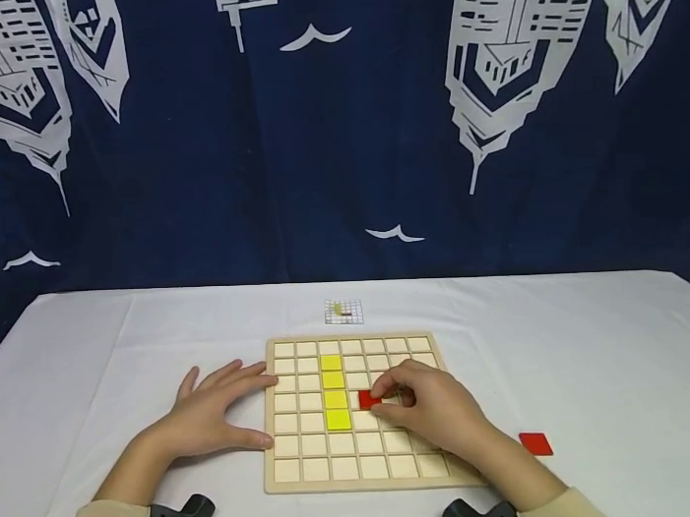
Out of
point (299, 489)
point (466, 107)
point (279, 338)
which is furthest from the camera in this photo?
point (279, 338)

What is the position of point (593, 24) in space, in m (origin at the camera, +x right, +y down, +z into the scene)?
(0.244, -0.259, 0.504)

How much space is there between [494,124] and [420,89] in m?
0.099

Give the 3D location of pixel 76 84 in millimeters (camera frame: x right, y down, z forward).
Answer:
(-300, -218, 491)

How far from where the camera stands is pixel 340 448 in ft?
1.644

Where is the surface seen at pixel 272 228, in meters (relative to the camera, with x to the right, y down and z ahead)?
(-0.104, -0.047, 0.661)

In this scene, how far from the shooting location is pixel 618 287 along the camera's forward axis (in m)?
0.743

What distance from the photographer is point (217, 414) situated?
484 millimetres

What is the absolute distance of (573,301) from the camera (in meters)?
0.714

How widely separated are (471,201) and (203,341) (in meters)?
0.424

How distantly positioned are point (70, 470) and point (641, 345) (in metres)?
0.692

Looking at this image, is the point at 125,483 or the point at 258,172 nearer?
the point at 125,483

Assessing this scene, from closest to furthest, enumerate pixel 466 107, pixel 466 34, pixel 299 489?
pixel 299 489 → pixel 466 34 → pixel 466 107

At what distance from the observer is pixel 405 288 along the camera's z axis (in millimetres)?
734

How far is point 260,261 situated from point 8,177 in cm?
36.3

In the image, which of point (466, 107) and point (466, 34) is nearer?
point (466, 34)

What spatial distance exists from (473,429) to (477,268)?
1.132 ft

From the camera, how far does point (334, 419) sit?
529mm

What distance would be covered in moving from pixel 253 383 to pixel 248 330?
11.7 centimetres

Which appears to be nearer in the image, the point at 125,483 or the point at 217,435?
the point at 125,483

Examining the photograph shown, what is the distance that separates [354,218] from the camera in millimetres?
672

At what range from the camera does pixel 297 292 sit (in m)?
0.726

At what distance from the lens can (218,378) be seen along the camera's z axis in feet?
1.835
